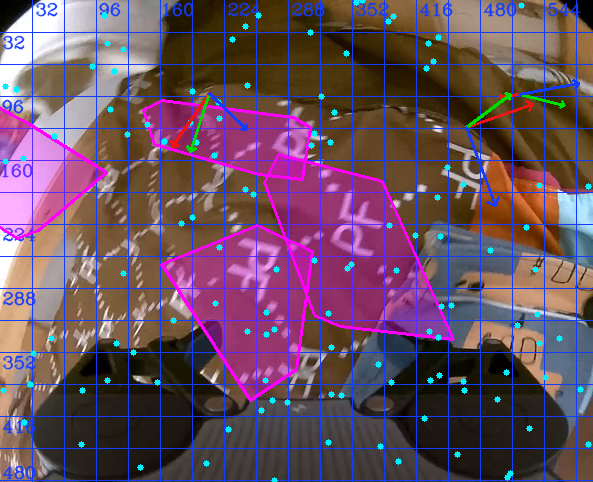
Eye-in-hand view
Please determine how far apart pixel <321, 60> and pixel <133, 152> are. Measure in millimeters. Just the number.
194
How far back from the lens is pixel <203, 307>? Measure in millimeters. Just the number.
177
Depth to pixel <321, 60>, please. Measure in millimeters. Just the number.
185
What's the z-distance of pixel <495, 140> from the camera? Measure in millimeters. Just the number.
118
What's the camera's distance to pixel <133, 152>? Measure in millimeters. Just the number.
219
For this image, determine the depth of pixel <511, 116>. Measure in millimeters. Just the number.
108
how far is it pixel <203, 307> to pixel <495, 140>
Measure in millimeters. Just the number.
214
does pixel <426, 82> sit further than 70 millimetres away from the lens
yes
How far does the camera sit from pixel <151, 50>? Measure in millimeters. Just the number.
126
